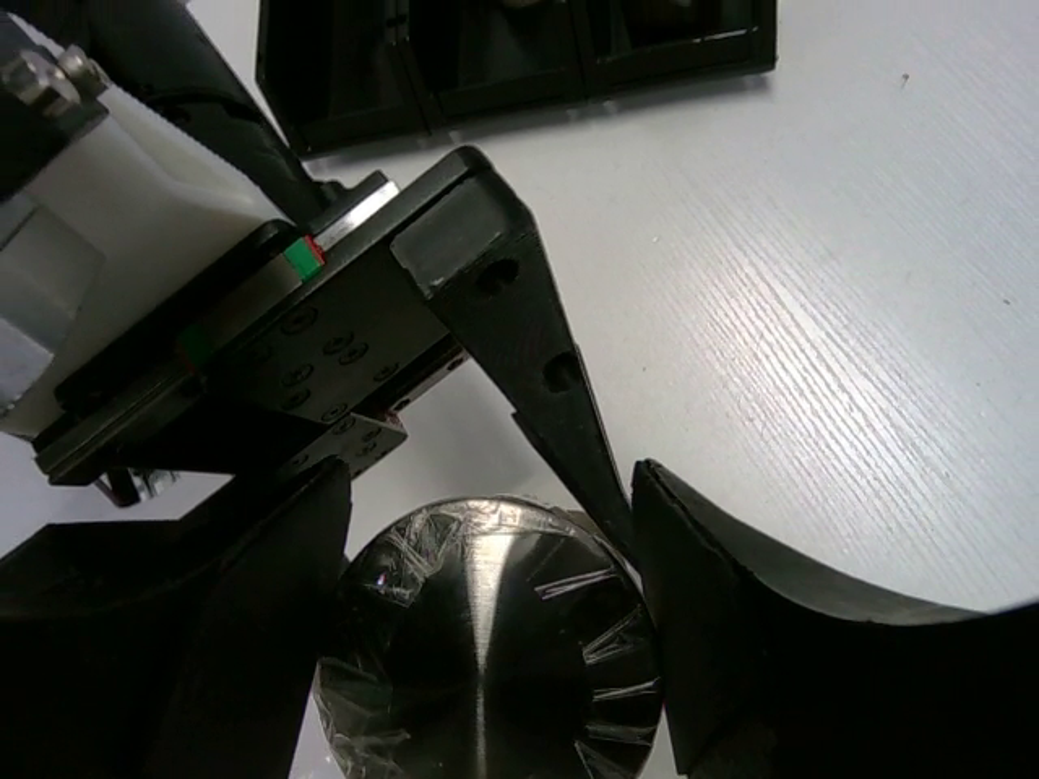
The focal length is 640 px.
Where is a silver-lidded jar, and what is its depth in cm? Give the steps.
Position in the image: (492, 653)
Endpoints: (330, 638), (653, 638)
Size in pixels = 653 - 330 = 323 px
Physical size ≈ 6.5 cm
Depth = focal length · physical size / size in pixels = 640 · 6.5 / 323 = 12.9 cm
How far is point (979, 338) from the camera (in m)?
0.37
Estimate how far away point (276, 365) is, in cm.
11.8
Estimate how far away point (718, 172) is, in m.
0.43
